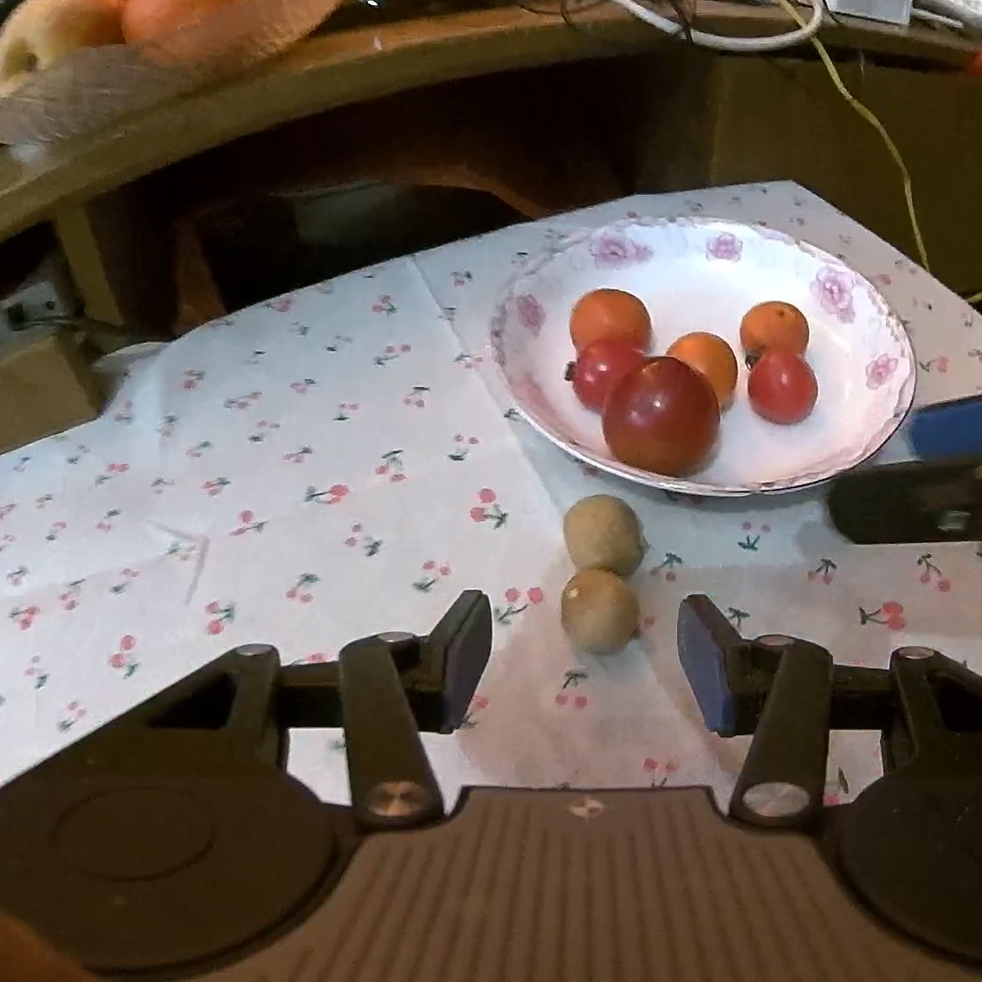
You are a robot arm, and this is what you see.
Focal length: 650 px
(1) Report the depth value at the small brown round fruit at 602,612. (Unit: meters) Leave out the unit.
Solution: 0.195
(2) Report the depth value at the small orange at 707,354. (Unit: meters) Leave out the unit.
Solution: 0.250
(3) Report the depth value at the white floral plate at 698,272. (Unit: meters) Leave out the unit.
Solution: 0.325
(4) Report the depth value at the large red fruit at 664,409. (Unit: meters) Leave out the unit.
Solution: 0.219
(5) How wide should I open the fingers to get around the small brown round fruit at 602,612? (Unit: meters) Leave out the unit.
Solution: 0.026
